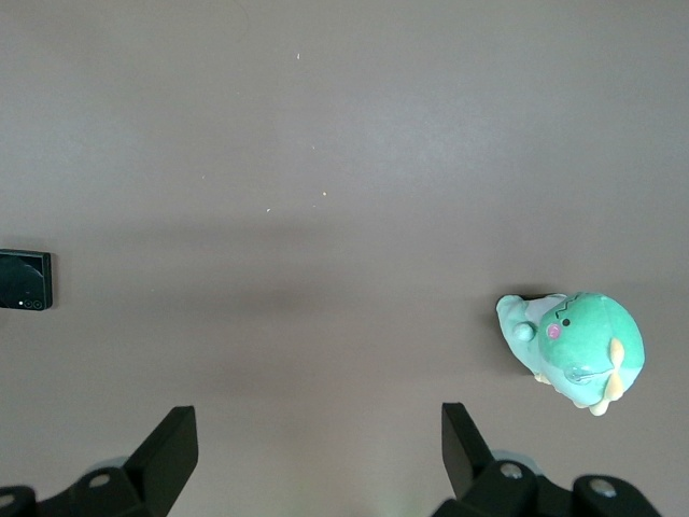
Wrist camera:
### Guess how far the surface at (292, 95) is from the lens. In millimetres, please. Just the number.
545

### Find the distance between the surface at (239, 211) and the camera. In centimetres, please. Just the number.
57.6

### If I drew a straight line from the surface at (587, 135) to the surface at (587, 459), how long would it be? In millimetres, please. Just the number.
493

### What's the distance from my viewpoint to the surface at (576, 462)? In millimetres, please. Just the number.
649

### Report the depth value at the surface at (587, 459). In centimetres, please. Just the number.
64.8

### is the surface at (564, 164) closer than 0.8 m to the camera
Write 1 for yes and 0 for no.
1

